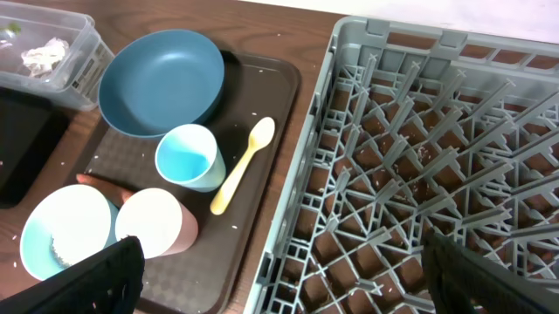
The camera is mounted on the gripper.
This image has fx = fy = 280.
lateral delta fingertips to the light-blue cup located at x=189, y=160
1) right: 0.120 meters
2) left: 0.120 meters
2
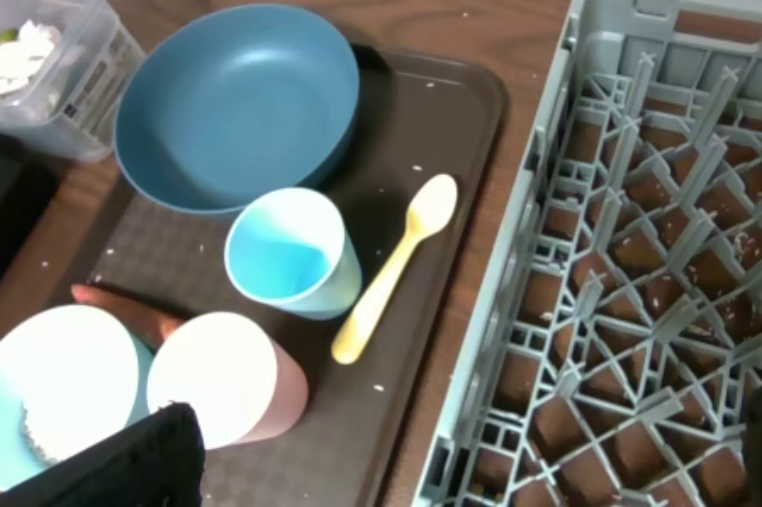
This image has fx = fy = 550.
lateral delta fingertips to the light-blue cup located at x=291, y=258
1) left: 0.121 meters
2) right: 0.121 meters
1
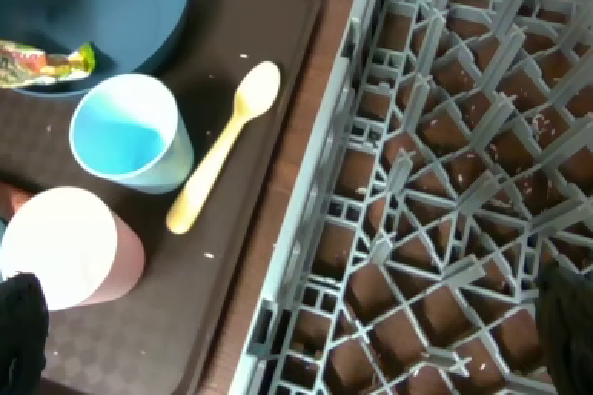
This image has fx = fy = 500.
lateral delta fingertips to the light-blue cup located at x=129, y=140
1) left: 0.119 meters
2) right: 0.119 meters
1
